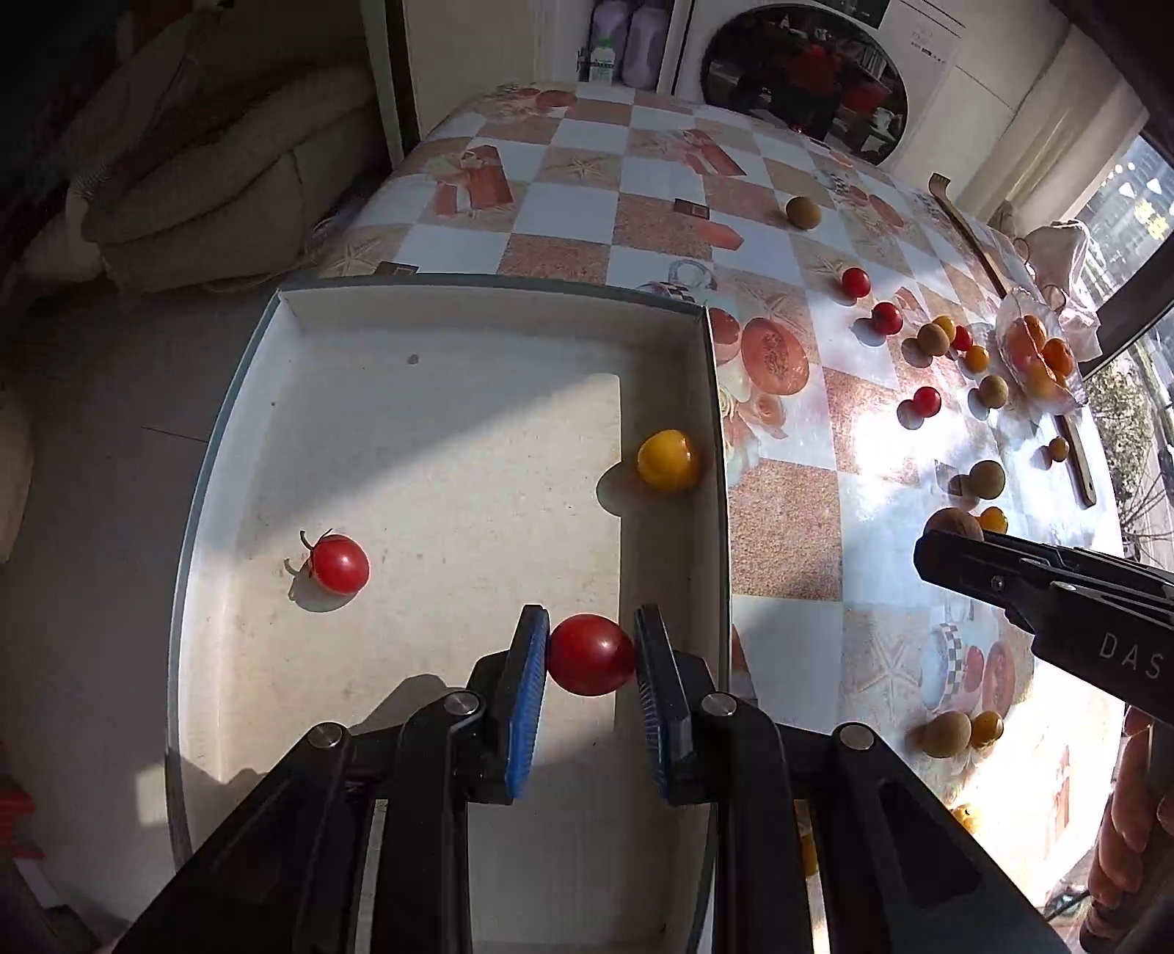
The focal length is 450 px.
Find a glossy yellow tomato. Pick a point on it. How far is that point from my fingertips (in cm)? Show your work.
Where the fingertips would meet: at (590, 618), depth ≈ 13.1 cm
Glossy yellow tomato: at (666, 461), depth ≈ 17.0 cm
Ahead = object depth - fingertip depth = 17.0 - 13.1 = 3.9 cm
Right of the fingertips ≈ 2.9 cm
Down from the fingertips ≈ -4.9 cm
Straight-line distance = √(ahead² + right² + down²) = √(3.9² + 2.9² + (-4.9)²) = 6.9 cm
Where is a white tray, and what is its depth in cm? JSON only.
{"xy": [462, 425], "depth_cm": 18.6}
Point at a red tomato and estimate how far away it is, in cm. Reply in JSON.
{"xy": [588, 654], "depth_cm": 10.6}
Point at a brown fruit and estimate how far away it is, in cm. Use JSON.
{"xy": [980, 475], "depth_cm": 19.8}
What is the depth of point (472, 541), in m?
0.170
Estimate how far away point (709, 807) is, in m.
0.123
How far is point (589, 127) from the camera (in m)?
0.298
